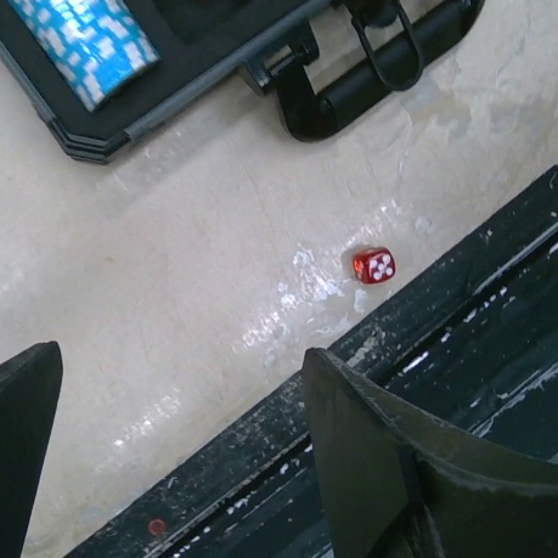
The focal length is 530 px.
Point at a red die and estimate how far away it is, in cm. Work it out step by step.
Position in the image: (373, 260)
Edge pixels: (356, 271), (393, 260)
Size in the image = √((393 - 356)² + (271 - 260)²) = 39 px
Actual size ≈ 2.1 cm
Depth = focal length · actual size / size in the image = 530 · 2.1 / 39 = 28.5 cm
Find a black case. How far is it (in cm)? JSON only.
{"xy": [217, 34], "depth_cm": 23.2}
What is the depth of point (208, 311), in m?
0.299
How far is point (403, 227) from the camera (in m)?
0.312
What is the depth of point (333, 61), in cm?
29.1
